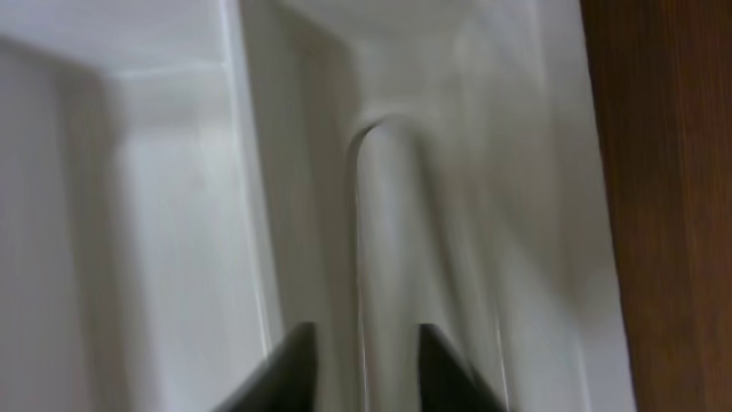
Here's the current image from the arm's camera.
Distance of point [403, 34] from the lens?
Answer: 16.6cm
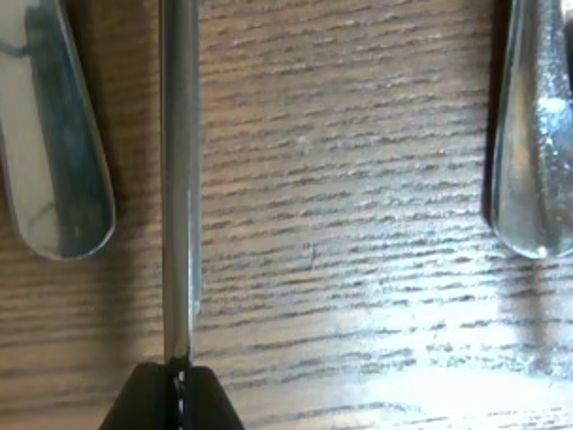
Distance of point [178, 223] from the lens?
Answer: 11.0cm
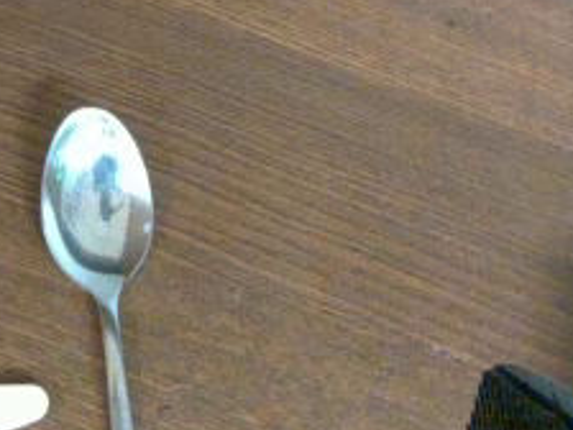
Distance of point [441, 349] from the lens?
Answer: 32.7cm
